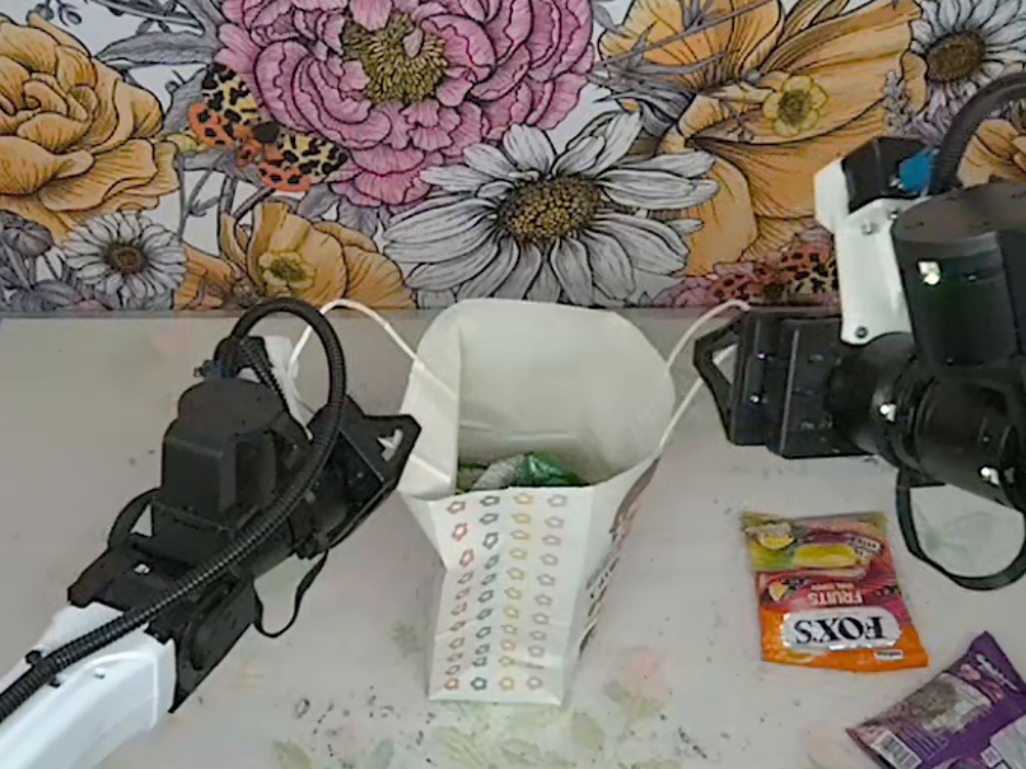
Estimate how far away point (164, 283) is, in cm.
124.7
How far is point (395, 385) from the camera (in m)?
0.822
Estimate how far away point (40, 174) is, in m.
1.133
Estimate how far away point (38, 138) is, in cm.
110.8
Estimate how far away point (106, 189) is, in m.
1.152
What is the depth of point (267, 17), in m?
1.008
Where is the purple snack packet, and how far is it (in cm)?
(976, 744), 89.2 cm
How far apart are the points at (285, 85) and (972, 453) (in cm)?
77.8
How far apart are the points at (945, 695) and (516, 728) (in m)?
0.347
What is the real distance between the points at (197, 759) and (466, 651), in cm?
23.8
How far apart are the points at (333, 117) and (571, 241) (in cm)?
28.1
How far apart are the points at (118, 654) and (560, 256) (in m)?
0.765
